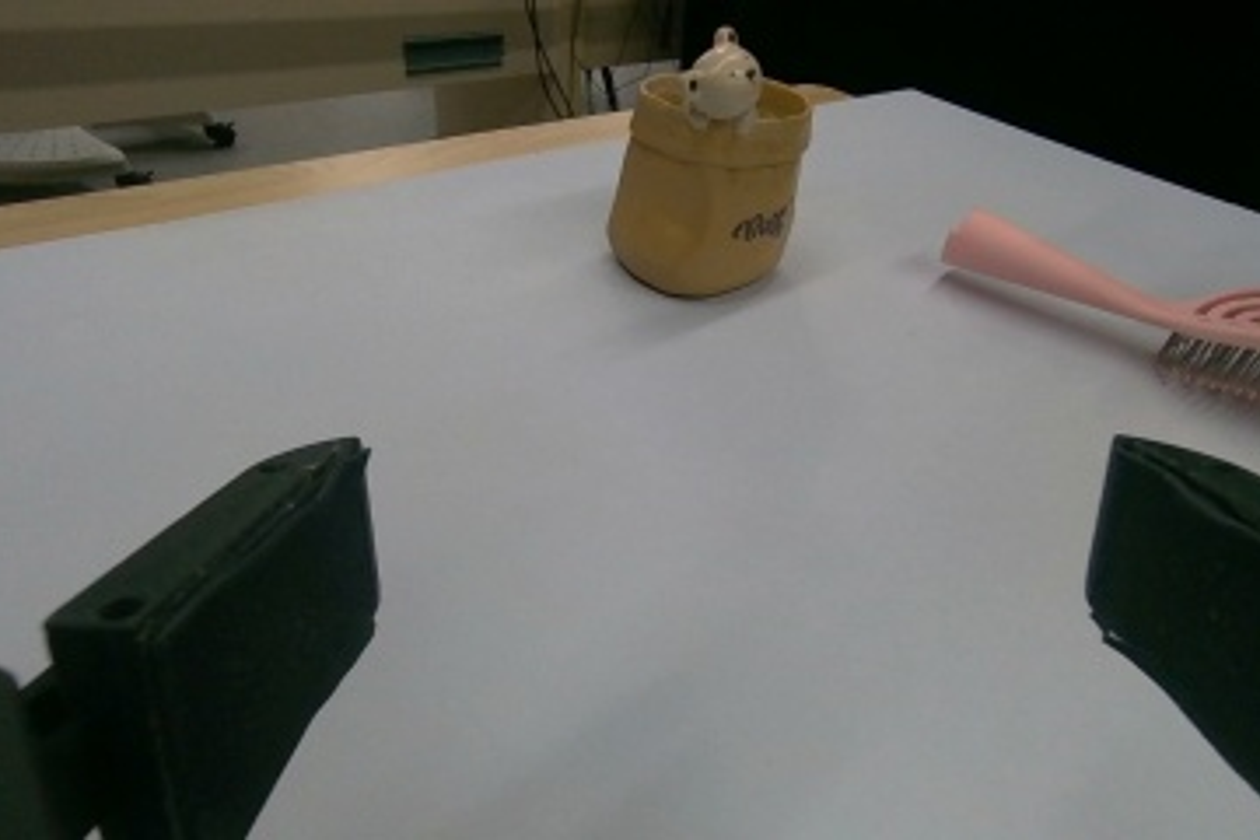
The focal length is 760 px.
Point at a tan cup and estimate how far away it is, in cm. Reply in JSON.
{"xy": [705, 173], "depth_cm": 30.2}
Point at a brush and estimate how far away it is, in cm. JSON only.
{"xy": [1202, 323], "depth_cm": 31.7}
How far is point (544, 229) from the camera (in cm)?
37.5
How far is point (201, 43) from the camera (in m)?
1.198
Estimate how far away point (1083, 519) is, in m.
0.253
